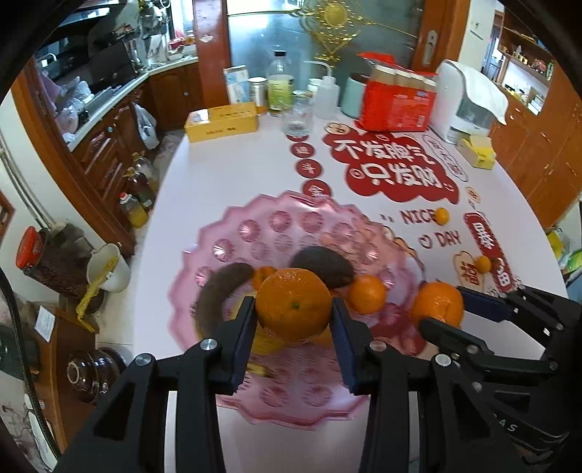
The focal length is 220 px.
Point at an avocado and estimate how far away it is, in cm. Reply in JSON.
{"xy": [332, 268], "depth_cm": 24.5}
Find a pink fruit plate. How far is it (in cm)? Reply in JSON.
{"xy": [304, 391], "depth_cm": 19.6}
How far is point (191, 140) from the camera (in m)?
0.480
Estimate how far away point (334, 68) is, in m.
0.521
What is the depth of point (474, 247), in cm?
34.3
